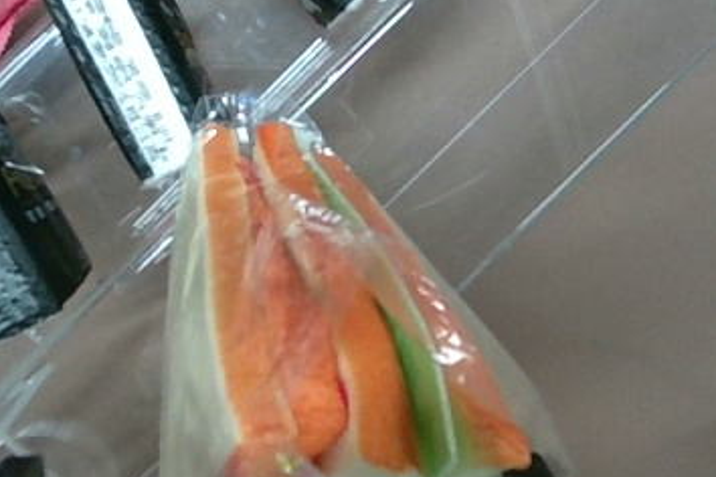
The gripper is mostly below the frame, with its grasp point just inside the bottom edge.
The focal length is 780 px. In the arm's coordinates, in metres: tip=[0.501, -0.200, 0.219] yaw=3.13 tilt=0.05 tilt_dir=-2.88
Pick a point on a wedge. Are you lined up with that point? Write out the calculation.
Wedge: pixel (322, 407)
Where the gripper would land: (281, 462)
Error right in the image ≈ 0.009 m
Error up in the image ≈ 0.019 m
Image right, in the arm's axes = (cos(yaw), sin(yaw)) = (cos(3.13), sin(3.13)) = (-1.000, 0.012)
Image up, in the arm's axes = (-sin(yaw), cos(yaw)) = (-0.012, -1.000)
Move = error right × image right + error up × image up = 0.009 × (-1.000, 0.012) + 0.019 × (-0.012, -1.000) = (-0.009, -0.019) m
Target = tip + move = (0.501, -0.200) + (-0.009, -0.019) = (0.492, -0.219) m
Distance to move = √((-0.009)² + (-0.019)²) = 0.021 m
Lined up (within 0.02 m)? 0.021 ≥ 0.02, so no
